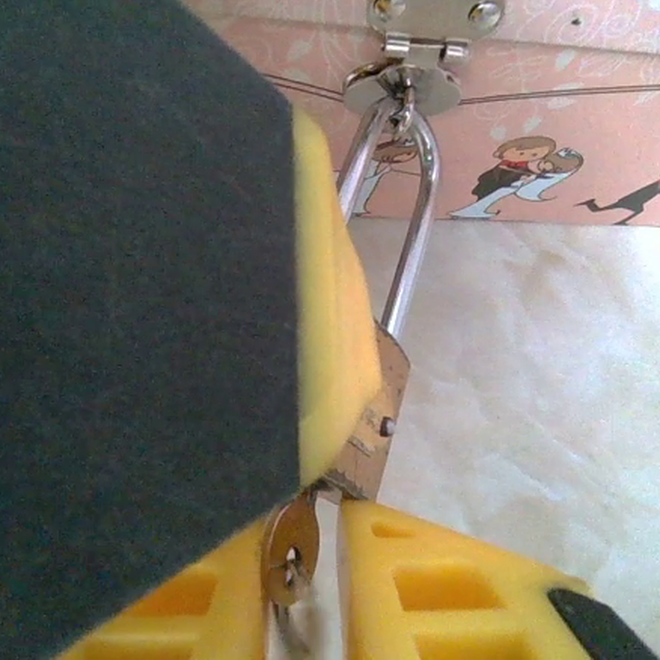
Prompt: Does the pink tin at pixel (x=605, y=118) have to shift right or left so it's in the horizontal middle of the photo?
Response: left

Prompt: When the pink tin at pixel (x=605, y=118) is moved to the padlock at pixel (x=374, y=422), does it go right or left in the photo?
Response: left

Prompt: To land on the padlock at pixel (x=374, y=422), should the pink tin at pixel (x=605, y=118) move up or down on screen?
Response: down

